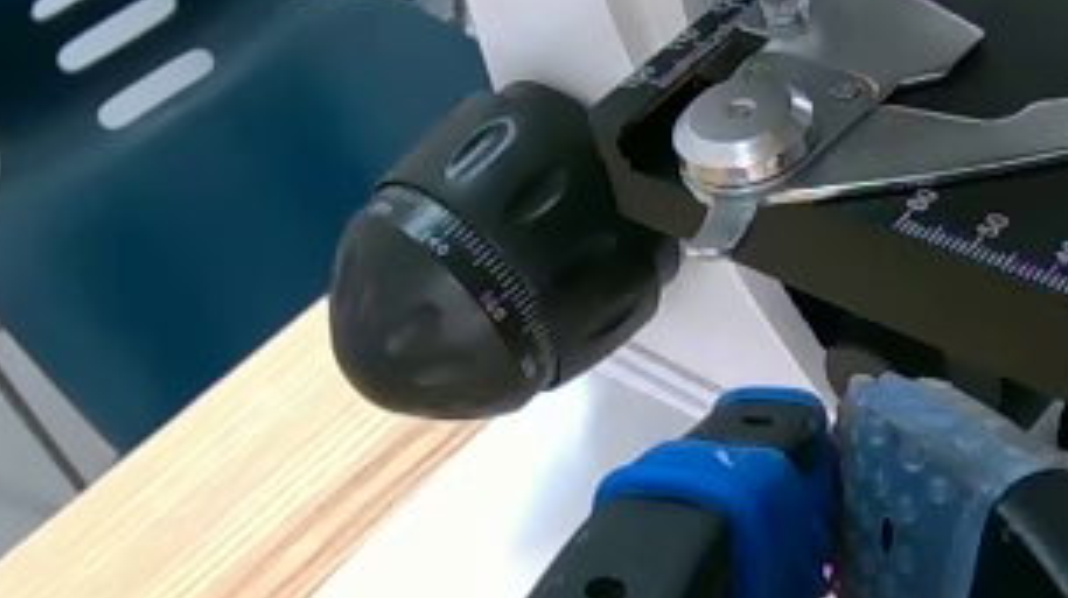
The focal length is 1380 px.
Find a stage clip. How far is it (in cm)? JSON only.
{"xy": [1052, 124], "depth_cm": 16.5}
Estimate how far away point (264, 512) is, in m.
0.41
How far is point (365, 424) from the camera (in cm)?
42.4
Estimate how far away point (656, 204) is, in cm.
18.9
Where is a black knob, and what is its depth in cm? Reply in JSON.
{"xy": [495, 278], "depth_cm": 23.7}
